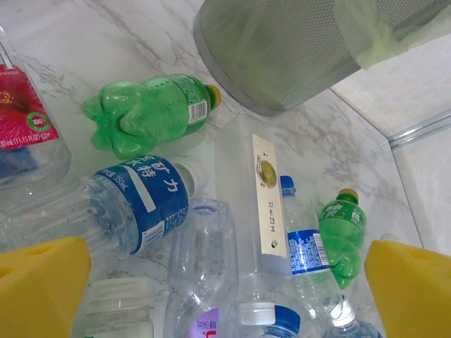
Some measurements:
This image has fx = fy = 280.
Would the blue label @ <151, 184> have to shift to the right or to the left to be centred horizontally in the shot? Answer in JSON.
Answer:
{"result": "right"}
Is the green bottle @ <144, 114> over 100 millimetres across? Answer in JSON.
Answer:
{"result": false}
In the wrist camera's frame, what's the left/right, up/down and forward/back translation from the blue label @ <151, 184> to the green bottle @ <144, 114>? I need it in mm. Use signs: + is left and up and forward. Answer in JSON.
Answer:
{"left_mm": 11, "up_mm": 52, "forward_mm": 25}
